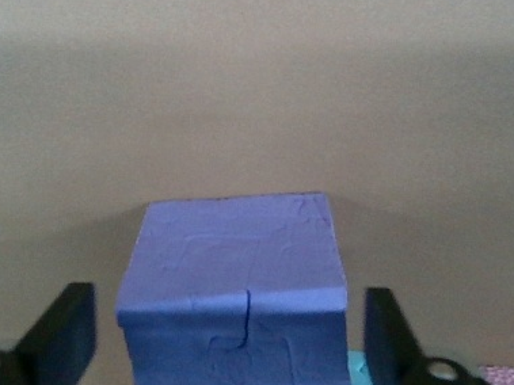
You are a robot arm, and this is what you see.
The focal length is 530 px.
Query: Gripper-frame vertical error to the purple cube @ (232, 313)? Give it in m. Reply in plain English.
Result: In tool coordinates, the vertical delta from the gripper's pointing axis to the purple cube @ (232, 313) is 0.016 meters up.
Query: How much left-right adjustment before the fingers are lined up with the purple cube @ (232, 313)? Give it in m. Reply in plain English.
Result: The left/right gap between the gripper fingers and the purple cube @ (232, 313) measures 0.003 meters right.
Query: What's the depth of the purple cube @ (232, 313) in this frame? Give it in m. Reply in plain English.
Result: The range from the camera to the purple cube @ (232, 313) is 0.133 meters.
